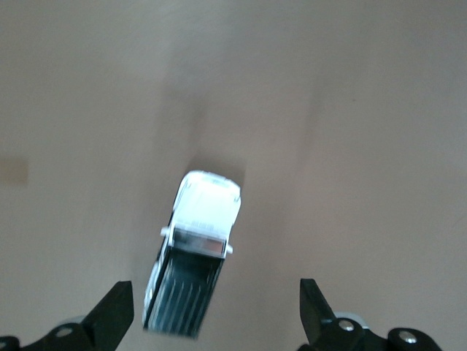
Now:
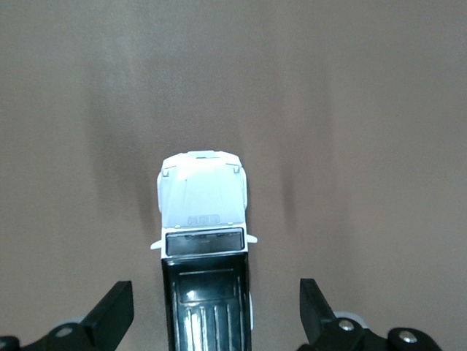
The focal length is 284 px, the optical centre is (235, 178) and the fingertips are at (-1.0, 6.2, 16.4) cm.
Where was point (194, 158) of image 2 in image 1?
[210, 179]
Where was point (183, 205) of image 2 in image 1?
[192, 211]
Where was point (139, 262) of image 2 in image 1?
[149, 239]
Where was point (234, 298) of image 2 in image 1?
[206, 284]
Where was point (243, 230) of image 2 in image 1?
[226, 242]
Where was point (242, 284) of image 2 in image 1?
[213, 277]
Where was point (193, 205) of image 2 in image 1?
[199, 213]
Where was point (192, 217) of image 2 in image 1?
[195, 221]
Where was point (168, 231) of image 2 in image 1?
[176, 226]
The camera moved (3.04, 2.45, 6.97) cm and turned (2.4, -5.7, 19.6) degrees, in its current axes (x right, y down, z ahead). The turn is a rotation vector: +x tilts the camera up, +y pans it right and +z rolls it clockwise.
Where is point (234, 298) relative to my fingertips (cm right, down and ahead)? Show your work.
Match in image 1: (206, 284)
Lens distortion: small
With the camera's turn undone = (206, 284) rotated by (-2.4, 5.7, -19.6) degrees = (273, 297)
Parallax in x = 273 - 234 = 39 px
Pixels from centre = 273 - 235 = 38 px
Depth = (focal length * move right - pixels from centre * move ahead) / parallax = (284 * 3.04 - 38 * 6.97) / 39 = (863.36 - 264.86) / 39 = 598.5 / 39 = 15.3 cm
Right of the camera = (x - centre x) * depth / focal length = (234 - 235) * 15.3 / 284 = -0.1 cm
Down from the camera = (y - centre y) * depth / focal length = (298 - 178) * 15.3 / 284 = 6.5 cm
Offset = (right, down, depth) - fingertips = (-0.1, 6.5, 15.3) - (-1.0, 6.2, 16.4) = (0.9, 0.3, -1.1) cm
If I closed now, would that point be between the fingertips? yes
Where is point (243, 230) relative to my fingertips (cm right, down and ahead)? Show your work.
Match in image 1: (226, 242)
Lens distortion: small
With the camera's turn undone = (226, 242) rotated by (-2.4, 5.7, -19.6) degrees = (278, 249)
Parallax in x = 278 - 243 = 35 px
Pixels from centre = 278 - 235 = 43 px
Depth = (focal length * move right - pixels from centre * move ahead) / parallax = (284 * 3.04 - 43 * 6.97) / 35 = (863.36 - 299.71) / 35 = 563.65 / 35 = 16.1 cm
Right of the camera = (x - centre x) * depth / focal length = (243 - 235) * 16.1 / 284 = 0.5 cm
Down from the camera = (y - centre y) * depth / focal length = (230 - 178) * 16.1 / 284 = 2.9 cm
Offset = (right, down, depth) - fingertips = (0.5, 2.9, 16.1) - (-1.0, 6.2, 16.4) = (1.5, -3.3, -0.3) cm
If I closed now, would that point be between the fingertips? no
